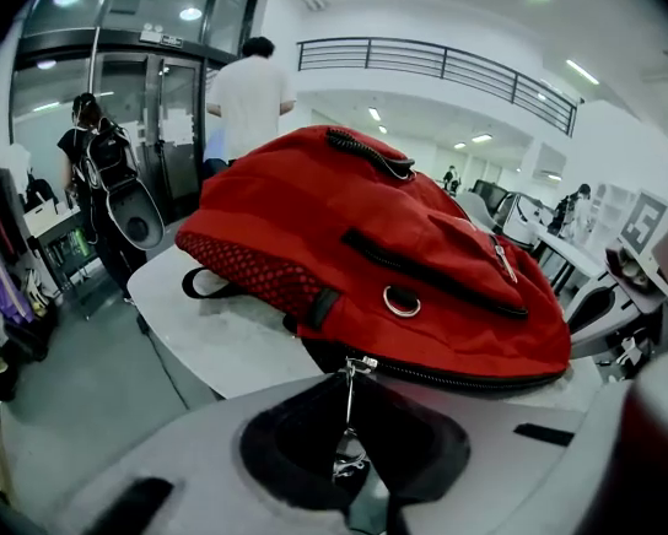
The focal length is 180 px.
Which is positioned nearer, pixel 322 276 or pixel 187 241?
pixel 322 276

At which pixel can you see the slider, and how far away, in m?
[359, 365], 0.121 m

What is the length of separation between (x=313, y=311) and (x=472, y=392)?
0.466 ft

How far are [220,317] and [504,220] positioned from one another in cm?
422.0

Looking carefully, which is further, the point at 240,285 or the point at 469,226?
the point at 469,226

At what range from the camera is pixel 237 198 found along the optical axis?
0.441 feet

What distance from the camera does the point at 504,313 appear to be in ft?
0.42

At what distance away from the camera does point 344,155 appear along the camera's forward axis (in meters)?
0.12

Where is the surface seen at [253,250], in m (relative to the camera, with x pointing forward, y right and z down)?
(0.126, -0.056, -0.012)

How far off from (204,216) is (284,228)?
82mm

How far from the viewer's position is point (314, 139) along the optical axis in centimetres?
11.6

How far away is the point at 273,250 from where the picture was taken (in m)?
0.12

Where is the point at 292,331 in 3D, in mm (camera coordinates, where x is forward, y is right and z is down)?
(133, -31, 48)

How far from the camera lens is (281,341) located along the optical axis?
0.13 meters

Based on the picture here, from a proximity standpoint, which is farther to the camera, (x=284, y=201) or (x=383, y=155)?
(x=383, y=155)

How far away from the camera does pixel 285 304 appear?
0.12 m

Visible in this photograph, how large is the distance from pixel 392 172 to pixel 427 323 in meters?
0.13

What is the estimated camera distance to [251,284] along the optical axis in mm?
129
